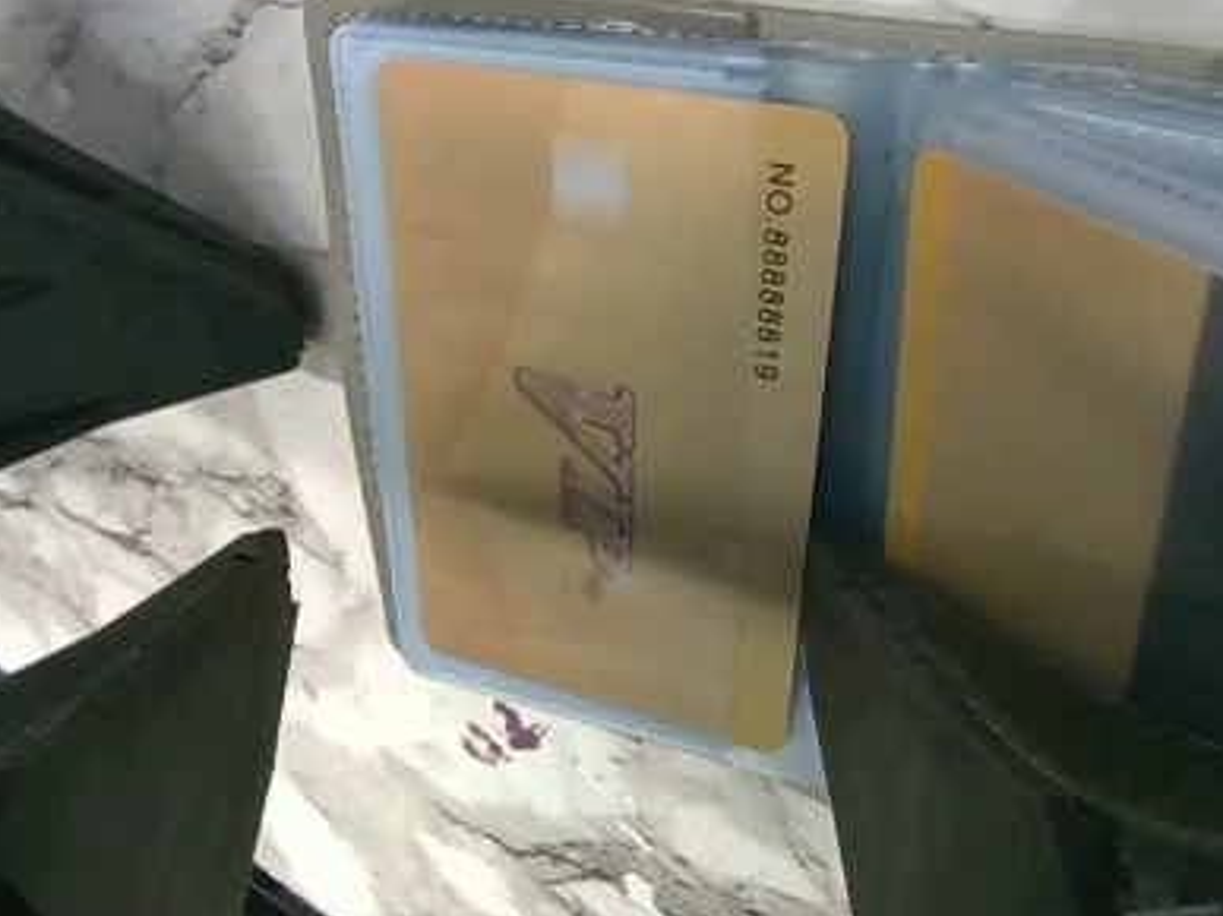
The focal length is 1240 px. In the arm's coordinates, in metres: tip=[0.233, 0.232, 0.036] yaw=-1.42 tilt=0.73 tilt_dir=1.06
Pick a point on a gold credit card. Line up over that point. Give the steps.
Gold credit card: pixel (614, 251)
Spot straight below the gripper: (585, 531)
Gap right in the image ≈ 0.006 m
Gap up in the image ≈ 0.039 m
Image right, in the arm's axes = (cos(yaw), sin(yaw)) = (cos(-1.42), sin(-1.42)) = (0.150, -0.989)
Image up, in the arm's axes = (-sin(yaw), cos(yaw)) = (0.989, 0.150)
Move = gap right × image right + gap up × image up = 0.006 × (0.150, -0.989) + 0.039 × (0.989, 0.150) = (0.039, 0.000) m
Target = tip + move = (0.233, 0.232) + (0.039, 0.000) = (0.272, 0.232) m
Length of the move = √(0.039² + 0.000²) = 0.039 m
Already lined up (within 0.02 m)? 0.039 ≥ 0.02, so no
